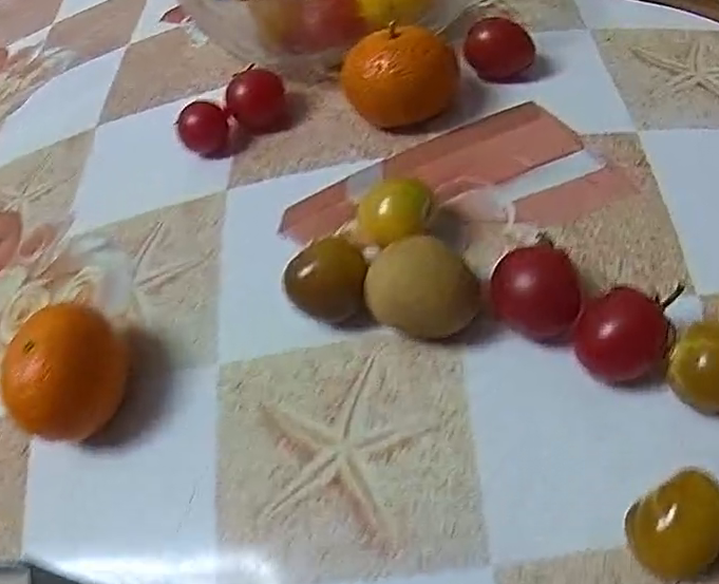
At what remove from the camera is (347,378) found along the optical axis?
0.17m

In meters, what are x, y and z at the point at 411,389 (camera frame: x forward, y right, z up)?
(0.162, 0.013, -0.024)

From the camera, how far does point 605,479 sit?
0.14m

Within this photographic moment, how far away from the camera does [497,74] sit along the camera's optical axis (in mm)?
216

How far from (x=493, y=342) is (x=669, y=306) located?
4.9 cm

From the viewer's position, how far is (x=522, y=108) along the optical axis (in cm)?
21.1

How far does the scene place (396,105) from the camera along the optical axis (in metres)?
0.20

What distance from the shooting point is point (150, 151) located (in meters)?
0.24

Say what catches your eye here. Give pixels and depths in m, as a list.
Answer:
- mandarin [400, 73]: 0.194 m

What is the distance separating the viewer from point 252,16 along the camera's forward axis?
0.669 feet

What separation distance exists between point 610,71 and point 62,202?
0.21m

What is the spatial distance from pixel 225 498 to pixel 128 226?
108 millimetres

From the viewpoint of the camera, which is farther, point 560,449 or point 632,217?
point 632,217

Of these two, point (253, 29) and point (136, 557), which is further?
point (253, 29)

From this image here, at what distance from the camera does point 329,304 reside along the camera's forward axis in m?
0.17

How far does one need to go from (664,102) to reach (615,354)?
0.370 feet

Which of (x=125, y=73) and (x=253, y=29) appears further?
(x=125, y=73)

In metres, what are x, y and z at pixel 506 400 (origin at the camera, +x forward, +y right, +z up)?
(0.155, 0.036, -0.026)
